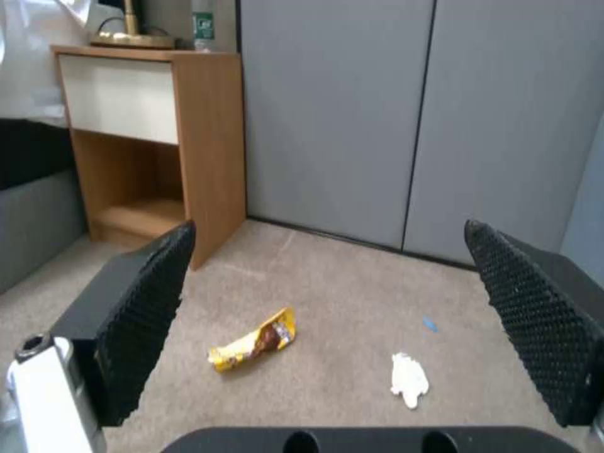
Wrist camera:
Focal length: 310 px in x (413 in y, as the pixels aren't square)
Range to the spot at pixel (514, 31) (m)? A rough figure will do. Answer: 0.71 m
What's the length of the vector from the spot at pixel (425, 236) to the spot at pixel (514, 31) (m)? A rough figure will do. Answer: 0.45 m
How far is the spot at pixel (425, 236) from where the picture was taken (m)? A rough figure will do. Answer: 0.94 m
